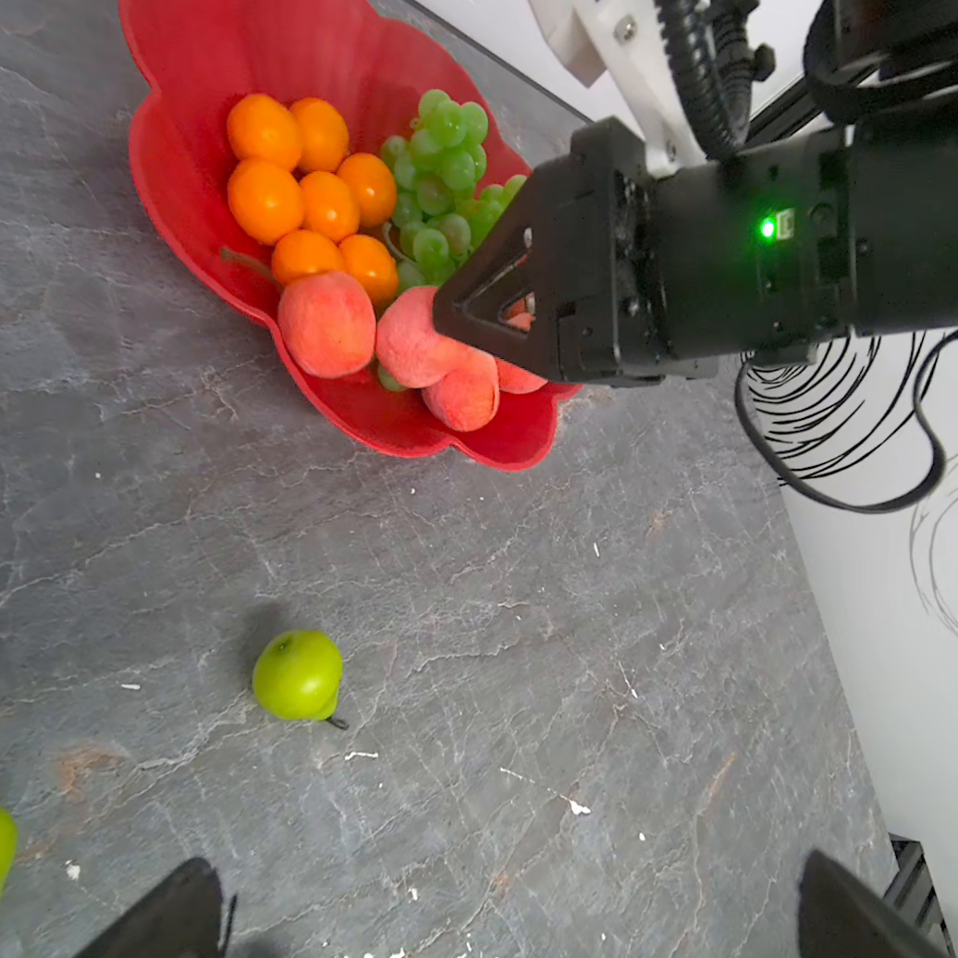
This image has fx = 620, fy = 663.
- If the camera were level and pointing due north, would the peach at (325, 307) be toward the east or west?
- West
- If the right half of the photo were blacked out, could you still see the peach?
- Yes
